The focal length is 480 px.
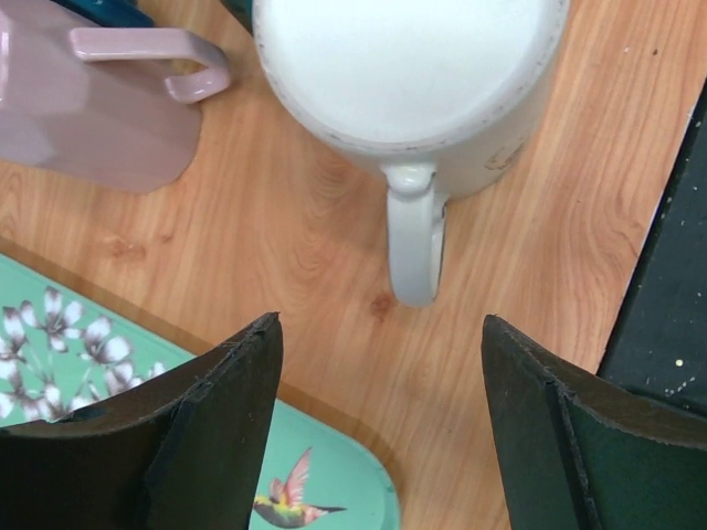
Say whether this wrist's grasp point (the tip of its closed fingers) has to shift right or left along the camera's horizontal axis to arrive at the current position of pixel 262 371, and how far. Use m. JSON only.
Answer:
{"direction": "left", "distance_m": 0.032}

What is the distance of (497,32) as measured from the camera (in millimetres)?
137

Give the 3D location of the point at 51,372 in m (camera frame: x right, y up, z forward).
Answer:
(-0.198, -0.071, 0.324)

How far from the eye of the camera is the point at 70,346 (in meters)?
0.32

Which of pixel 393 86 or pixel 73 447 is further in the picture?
pixel 393 86

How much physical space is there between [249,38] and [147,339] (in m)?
0.19

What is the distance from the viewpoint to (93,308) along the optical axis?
12.07 inches

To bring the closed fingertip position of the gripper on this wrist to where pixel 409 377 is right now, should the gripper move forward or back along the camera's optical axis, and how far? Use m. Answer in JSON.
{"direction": "forward", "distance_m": 0.110}

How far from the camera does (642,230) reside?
0.22m

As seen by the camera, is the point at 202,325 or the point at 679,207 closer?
the point at 679,207

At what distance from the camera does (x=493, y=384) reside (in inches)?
5.16

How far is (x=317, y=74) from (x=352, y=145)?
25mm

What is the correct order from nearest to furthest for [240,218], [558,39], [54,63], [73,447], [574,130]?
[73,447] → [558,39] → [54,63] → [574,130] → [240,218]

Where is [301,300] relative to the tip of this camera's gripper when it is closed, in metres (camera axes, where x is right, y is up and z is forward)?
(-0.038, -0.002, 0.128)

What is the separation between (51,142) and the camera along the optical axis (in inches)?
8.70

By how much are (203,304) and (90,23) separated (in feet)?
0.51

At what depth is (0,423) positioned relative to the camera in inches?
13.25

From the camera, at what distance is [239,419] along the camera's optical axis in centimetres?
10.6

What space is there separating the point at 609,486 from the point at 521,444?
0.135 feet

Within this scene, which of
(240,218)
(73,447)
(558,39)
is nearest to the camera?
(73,447)

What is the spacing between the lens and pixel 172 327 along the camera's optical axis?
0.992 ft

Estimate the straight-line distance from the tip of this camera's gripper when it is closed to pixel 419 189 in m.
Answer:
0.05

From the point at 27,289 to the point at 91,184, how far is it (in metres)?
0.08

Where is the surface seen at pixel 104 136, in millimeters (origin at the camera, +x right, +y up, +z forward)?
(-120, 62, 238)

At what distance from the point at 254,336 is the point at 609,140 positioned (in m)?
0.20

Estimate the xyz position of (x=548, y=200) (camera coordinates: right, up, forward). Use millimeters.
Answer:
(100, 33, 237)

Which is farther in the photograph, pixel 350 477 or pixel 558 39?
pixel 350 477
